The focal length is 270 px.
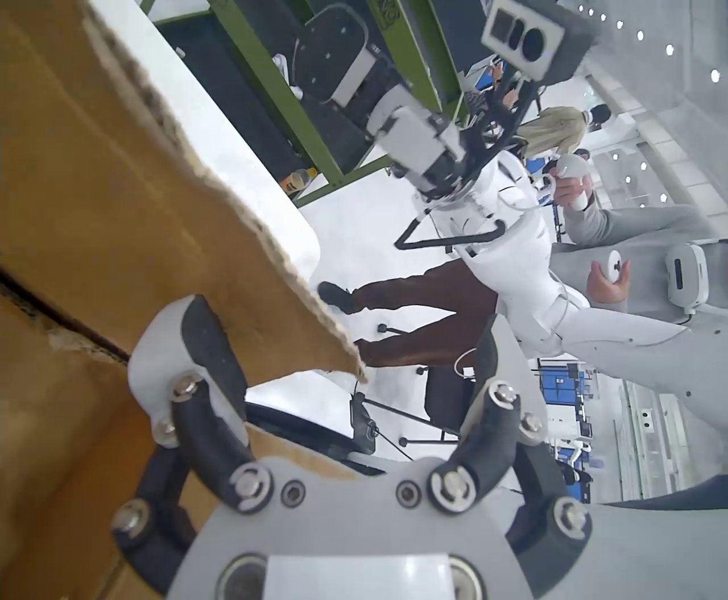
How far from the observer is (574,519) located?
2.42 inches

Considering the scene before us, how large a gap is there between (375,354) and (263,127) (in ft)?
3.355

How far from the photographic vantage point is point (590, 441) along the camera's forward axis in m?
3.844

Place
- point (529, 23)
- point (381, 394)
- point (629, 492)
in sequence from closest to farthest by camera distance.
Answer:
point (529, 23)
point (381, 394)
point (629, 492)

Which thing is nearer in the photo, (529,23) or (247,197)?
(529,23)

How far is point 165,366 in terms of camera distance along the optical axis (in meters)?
0.081

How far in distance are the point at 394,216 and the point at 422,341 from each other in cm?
131.7

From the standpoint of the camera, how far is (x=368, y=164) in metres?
0.765

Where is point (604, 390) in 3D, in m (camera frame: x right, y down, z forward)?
(3.863, 1.351, 3.964)

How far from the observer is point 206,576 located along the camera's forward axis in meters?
0.047

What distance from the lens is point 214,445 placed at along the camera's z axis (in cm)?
6.6

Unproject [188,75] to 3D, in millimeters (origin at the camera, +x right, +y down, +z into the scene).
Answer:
(-217, -297, 332)

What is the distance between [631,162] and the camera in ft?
12.393

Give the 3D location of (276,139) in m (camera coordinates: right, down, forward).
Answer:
(-0.314, -0.662, 1.081)

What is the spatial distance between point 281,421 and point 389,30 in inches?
38.15

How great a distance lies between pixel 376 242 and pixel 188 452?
1818 millimetres

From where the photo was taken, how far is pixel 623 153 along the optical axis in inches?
153.63

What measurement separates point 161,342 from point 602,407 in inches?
222.23

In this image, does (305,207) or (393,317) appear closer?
(305,207)

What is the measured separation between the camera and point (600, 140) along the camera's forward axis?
407.4cm

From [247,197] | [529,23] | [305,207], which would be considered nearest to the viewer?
[529,23]

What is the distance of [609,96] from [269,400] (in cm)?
609.9

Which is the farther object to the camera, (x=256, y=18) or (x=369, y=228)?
(x=369, y=228)
